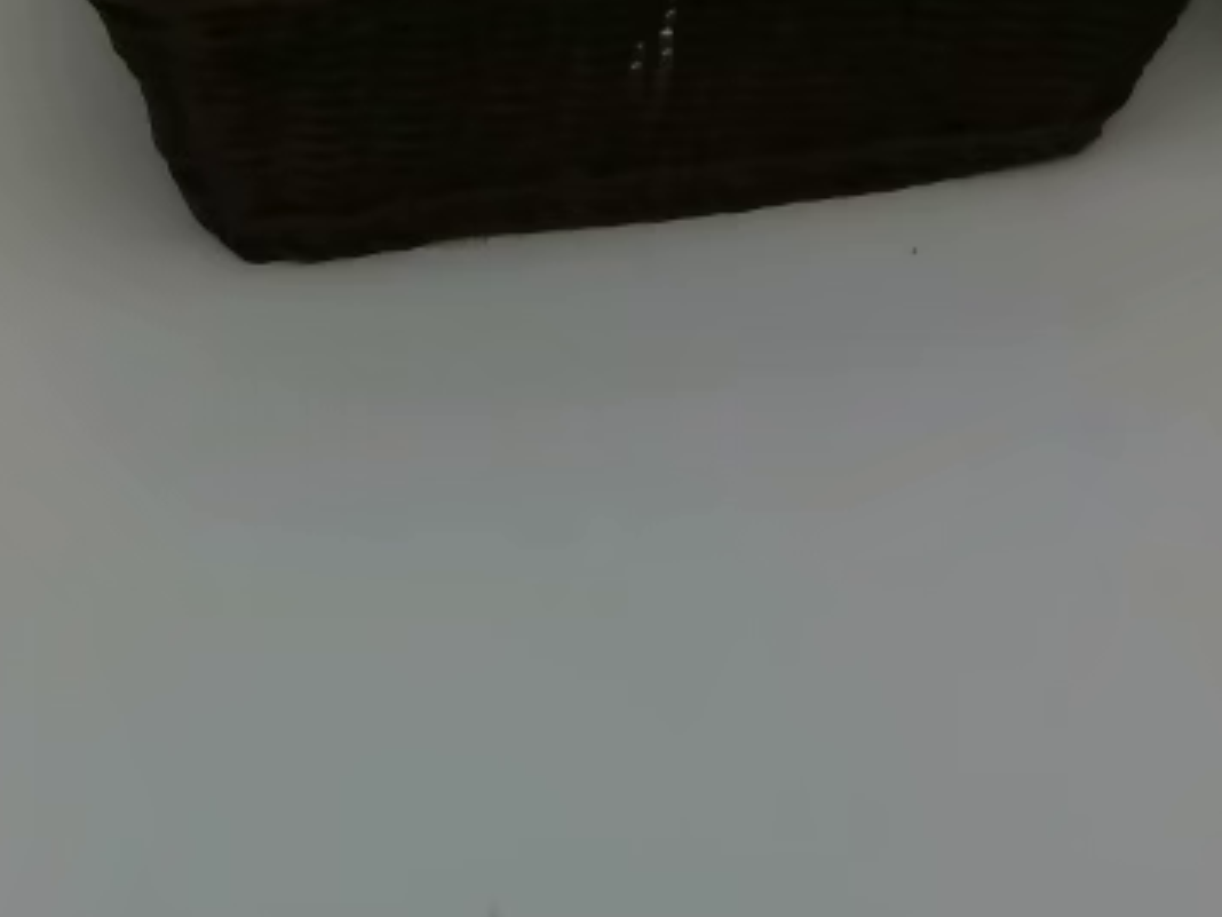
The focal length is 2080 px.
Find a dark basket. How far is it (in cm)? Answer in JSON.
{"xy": [653, 115], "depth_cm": 50.4}
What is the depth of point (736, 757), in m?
0.44
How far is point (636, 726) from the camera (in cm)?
44.6
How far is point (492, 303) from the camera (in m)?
0.52
